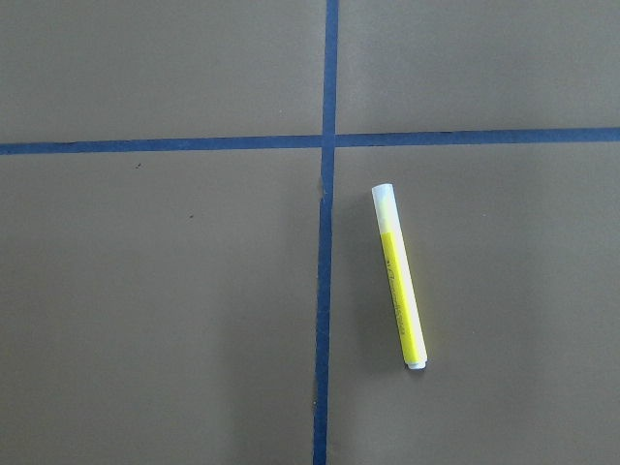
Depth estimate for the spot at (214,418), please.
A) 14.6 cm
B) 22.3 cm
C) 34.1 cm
C)
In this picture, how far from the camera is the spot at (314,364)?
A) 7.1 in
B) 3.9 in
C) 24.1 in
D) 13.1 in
D)
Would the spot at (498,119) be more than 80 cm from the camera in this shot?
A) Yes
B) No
B)
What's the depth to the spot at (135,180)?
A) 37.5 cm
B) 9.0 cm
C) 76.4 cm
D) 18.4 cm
A)
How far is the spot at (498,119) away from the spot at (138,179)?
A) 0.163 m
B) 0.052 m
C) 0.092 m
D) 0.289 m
D)
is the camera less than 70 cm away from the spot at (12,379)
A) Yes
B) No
A)
